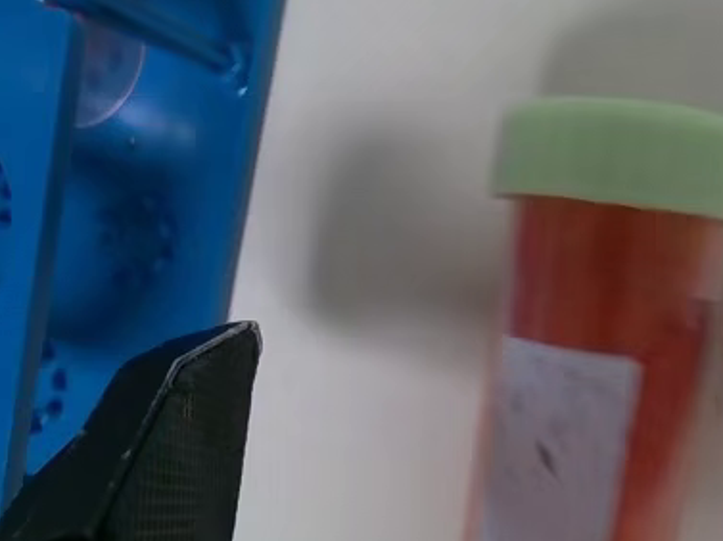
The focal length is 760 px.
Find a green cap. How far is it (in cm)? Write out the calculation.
Location: (614, 152)
Edge pixels: (628, 204), (640, 103)
Apparent span = √((640 - 628)² + (204 - 103)²) = 102 px
Physical span ≈ 1.2 cm
Distance from the camera = focal length · physical span / apparent span = 760 · 1.2 / 102 = 8.9 cm
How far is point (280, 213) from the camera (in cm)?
12.4
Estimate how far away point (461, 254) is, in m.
0.116
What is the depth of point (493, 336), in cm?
11.6
